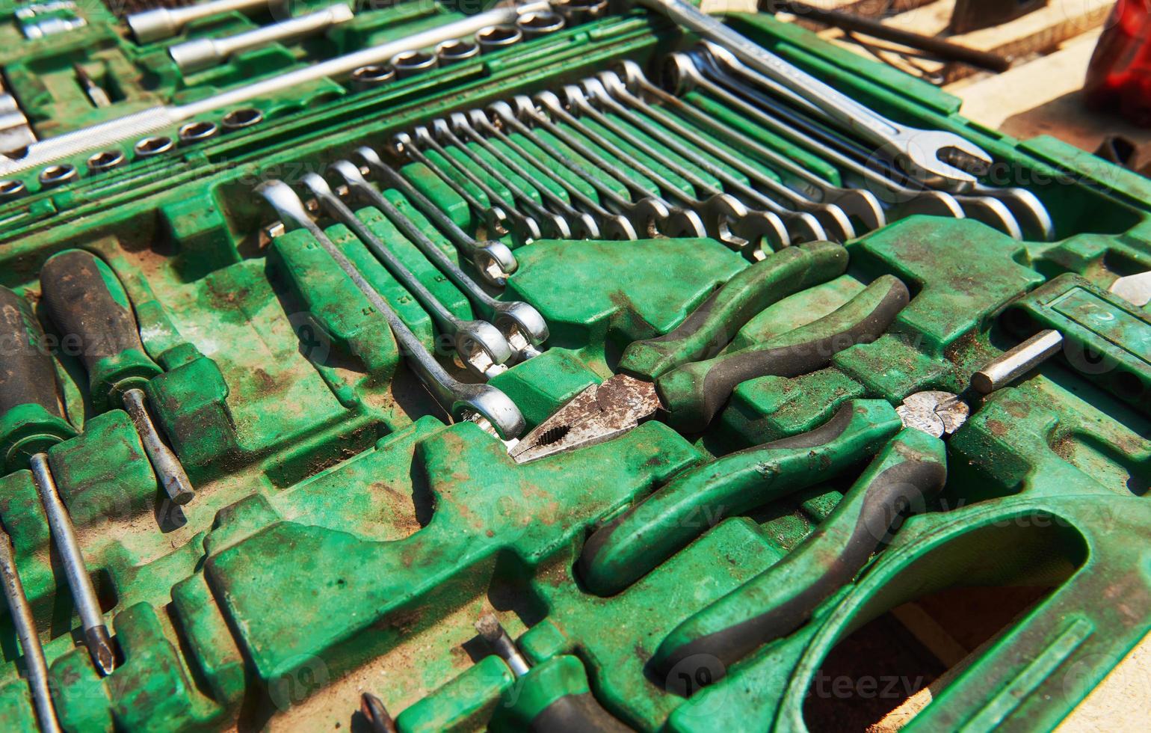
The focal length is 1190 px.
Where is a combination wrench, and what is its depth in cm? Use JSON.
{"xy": [865, 175], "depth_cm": 48.6}
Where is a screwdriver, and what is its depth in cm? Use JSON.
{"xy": [110, 351], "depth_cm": 40.5}
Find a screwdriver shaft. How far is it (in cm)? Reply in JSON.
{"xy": [72, 566], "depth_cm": 34.6}
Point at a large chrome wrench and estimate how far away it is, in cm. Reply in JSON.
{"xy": [777, 160], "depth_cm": 50.2}
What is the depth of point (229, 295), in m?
0.449
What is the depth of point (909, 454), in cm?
35.3
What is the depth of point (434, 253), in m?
0.454
